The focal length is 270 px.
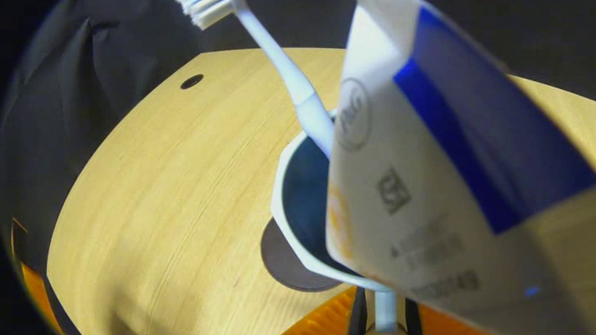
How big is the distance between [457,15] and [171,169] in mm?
423

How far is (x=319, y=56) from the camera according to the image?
0.381 m

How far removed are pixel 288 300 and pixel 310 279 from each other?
0.074ft

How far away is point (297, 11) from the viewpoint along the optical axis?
37.9 centimetres

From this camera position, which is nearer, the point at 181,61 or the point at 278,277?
the point at 278,277

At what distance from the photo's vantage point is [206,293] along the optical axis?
0.176 meters

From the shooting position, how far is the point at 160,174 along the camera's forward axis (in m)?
0.283

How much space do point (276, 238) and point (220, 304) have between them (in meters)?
0.074

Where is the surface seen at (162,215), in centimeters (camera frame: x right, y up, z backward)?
(-14.3, -5.1, -24.1)

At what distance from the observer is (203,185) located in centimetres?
24.9

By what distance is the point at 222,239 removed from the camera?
0.667ft

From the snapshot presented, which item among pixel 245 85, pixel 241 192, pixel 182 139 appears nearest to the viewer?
pixel 241 192

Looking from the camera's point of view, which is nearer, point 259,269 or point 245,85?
point 259,269

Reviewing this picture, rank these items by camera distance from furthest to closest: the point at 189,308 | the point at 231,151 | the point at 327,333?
1. the point at 231,151
2. the point at 189,308
3. the point at 327,333

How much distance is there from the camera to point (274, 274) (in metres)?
0.173

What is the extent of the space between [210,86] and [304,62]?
0.156 m

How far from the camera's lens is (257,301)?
162 mm

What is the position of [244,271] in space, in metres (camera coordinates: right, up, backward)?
(-0.044, -0.084, -0.179)

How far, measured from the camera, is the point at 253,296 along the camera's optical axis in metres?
0.165

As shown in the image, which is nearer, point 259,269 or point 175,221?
point 259,269

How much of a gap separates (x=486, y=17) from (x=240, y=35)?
17.36 inches

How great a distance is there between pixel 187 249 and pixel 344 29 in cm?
40.5

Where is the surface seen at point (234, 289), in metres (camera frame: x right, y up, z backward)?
(-0.053, -0.098, -0.172)
